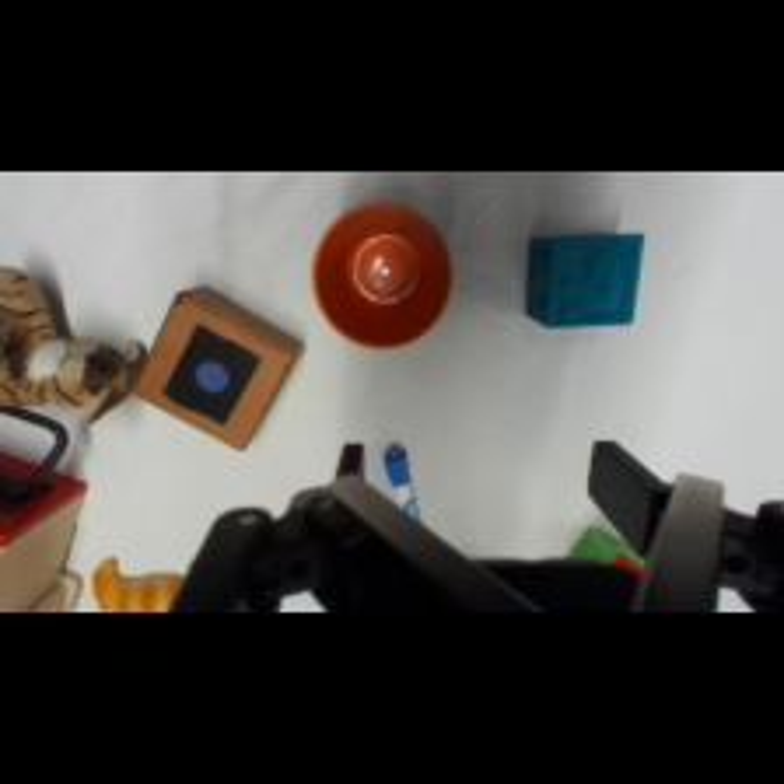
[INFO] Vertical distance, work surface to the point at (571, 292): 52 mm
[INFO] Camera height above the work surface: 326 mm
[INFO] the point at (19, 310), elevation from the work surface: 31 mm
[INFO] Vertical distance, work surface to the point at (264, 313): 0 mm
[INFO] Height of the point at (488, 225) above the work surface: 0 mm
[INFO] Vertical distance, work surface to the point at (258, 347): 37 mm
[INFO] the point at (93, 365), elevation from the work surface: 46 mm
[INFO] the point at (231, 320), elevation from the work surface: 34 mm
